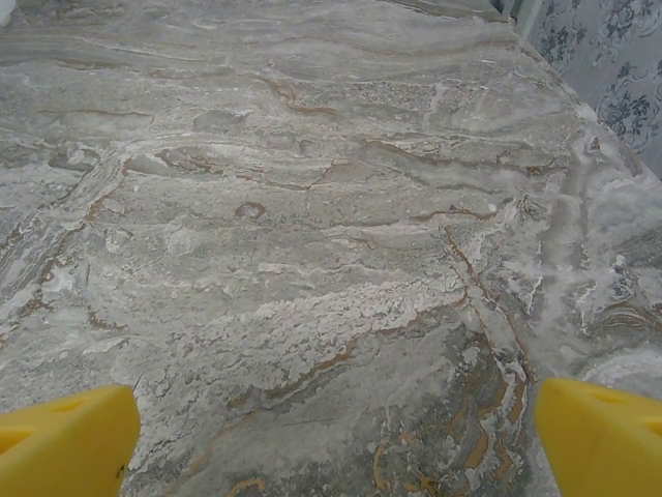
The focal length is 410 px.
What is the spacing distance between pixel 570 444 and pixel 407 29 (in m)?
0.333

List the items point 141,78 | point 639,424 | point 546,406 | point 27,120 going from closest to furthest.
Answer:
point 639,424, point 546,406, point 27,120, point 141,78

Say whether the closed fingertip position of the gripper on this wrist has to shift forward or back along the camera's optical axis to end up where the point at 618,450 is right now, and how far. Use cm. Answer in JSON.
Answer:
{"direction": "back", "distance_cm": 2.4}

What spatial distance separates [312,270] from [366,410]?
0.063 metres

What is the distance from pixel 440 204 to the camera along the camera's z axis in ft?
0.687

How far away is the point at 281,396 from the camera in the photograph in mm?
146

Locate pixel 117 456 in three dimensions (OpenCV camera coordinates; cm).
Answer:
(-4.7, 4.5, 8.7)

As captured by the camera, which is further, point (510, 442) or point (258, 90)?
point (258, 90)

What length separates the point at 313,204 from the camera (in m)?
0.205

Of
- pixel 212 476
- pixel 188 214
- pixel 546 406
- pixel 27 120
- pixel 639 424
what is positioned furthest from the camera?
pixel 27 120

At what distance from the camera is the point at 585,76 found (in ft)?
1.177

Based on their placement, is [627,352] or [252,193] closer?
[627,352]

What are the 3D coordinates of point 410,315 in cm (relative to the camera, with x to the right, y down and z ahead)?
(3.2, 2.8, 16.9)

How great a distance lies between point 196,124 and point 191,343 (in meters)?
0.141

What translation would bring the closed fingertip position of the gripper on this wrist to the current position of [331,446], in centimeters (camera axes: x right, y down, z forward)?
(-0.1, 3.2, 4.3)

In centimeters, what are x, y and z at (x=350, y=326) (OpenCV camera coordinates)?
(0.7, 3.2, 16.4)

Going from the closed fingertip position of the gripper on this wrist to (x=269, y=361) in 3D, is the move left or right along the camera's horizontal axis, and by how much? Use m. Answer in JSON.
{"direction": "left", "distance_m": 0.025}

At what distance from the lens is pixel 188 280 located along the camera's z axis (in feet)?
0.571

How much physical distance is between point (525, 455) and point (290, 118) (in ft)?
0.683

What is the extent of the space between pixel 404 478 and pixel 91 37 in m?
0.351

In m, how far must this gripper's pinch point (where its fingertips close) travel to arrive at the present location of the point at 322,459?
0.054

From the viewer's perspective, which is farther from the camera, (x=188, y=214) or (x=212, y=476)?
(x=188, y=214)

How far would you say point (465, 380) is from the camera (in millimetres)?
153

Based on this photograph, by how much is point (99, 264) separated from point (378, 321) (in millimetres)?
123

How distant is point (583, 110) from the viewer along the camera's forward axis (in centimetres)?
27.0

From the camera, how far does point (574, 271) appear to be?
0.613ft

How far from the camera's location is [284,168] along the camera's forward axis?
22.0cm
